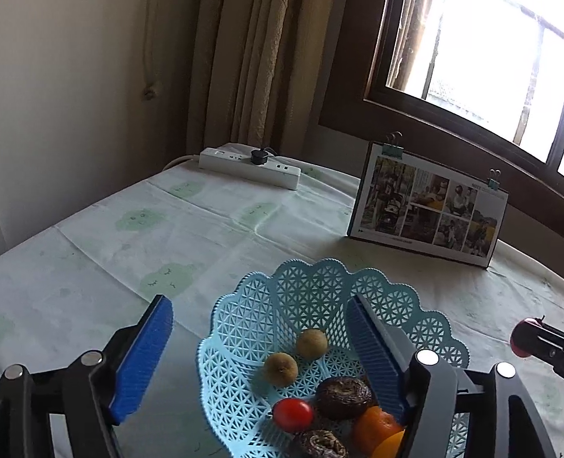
Operator: Report the depth value at the light blue lattice basket seen at 298,293. Report lengths in centimetres.
Robot: 26.0 centimeters
Operator: what depth is the white power strip seen at 245,163 at
Report lengths in centimetres.
Robot: 51.4 centimeters
Operator: camera to the photo board seen at 426,209 distance pls
Report lengths in centimetres.
Robot: 41.8 centimeters
Operator: distance from the photo board seen at 426,209 to the surface at 60,162? Report lengths in centimetres.
Robot: 73.3 centimeters
Operator: Looking at this photo, is the little red tomato seen at 292,415 farther from the camera than the surface at 225,75?
Robot: no
Operator: From the camera, how far is the surface at 273,0? Report lengths in centimetres.
Robot: 57.4 centimeters
Operator: the depth at the surface at 98,34? Report lengths in centimetres.
Robot: 44.6 centimeters
Operator: In this picture, how far from the camera is the surface at 313,25? Report lengths in centimetres.
Robot: 63.3 centimeters
